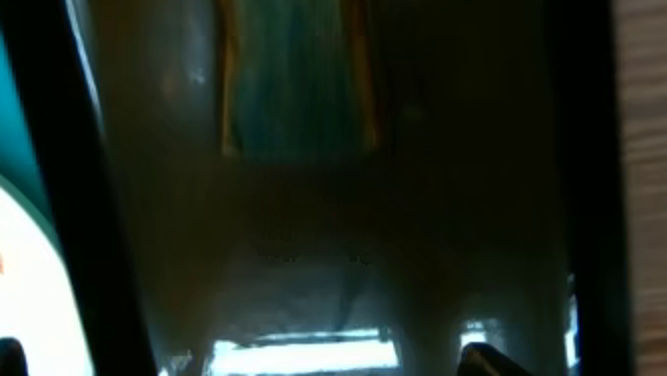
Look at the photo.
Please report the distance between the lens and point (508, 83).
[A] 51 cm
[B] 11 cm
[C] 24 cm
[C]
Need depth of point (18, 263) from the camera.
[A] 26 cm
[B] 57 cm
[A]
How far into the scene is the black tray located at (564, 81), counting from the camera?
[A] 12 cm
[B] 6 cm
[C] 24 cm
[C]
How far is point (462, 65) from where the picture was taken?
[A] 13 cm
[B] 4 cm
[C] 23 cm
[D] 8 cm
[C]
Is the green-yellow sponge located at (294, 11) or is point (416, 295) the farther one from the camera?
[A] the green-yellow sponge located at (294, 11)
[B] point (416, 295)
[B]
